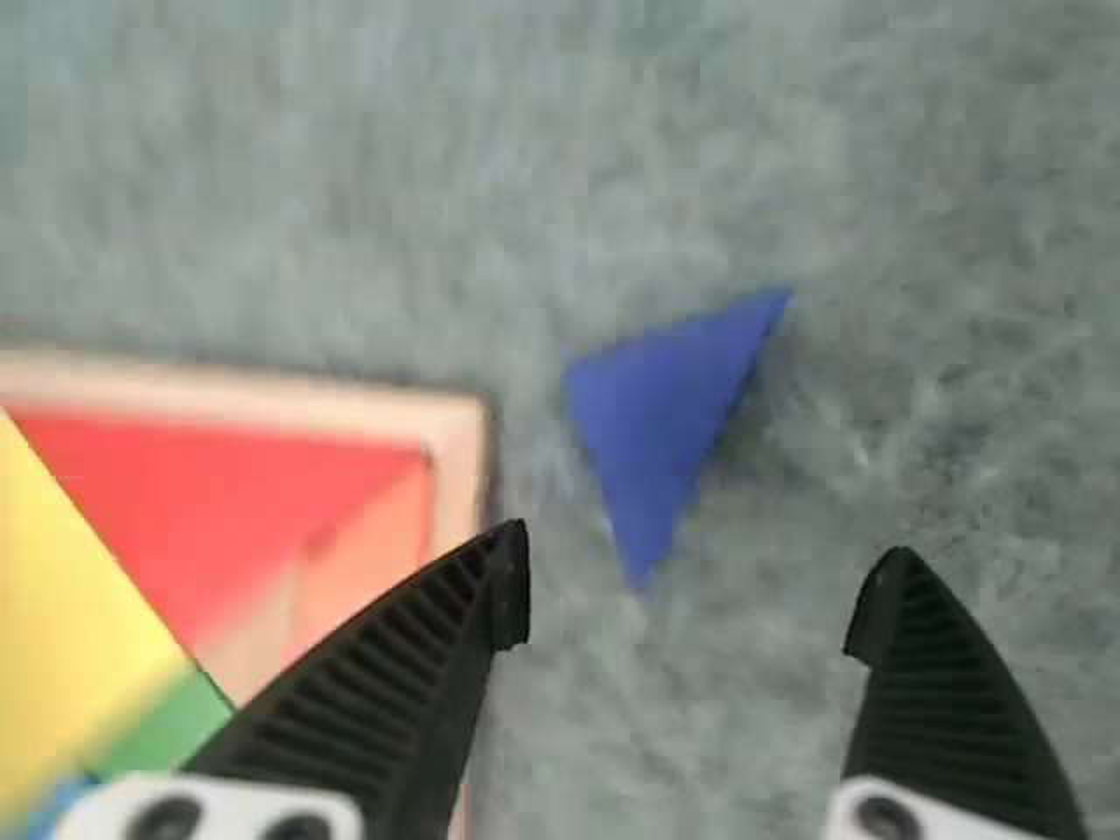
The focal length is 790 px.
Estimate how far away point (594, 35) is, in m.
0.176
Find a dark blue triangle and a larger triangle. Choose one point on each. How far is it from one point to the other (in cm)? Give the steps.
Dark blue triangle: pixel (651, 401), depth: about 16.6 cm
Larger triangle: pixel (200, 508), depth: about 17.8 cm
Difference across the image: about 10.2 cm
Depth difference = 17.8 - 16.6 = 1.2 cm
Distance = sqrt(difference across the image^2 + depth difference^2) = sqrt(10.2^2 + 1.2^2) = 10.3 cm
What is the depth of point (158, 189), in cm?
19.2
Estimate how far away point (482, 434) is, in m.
0.169
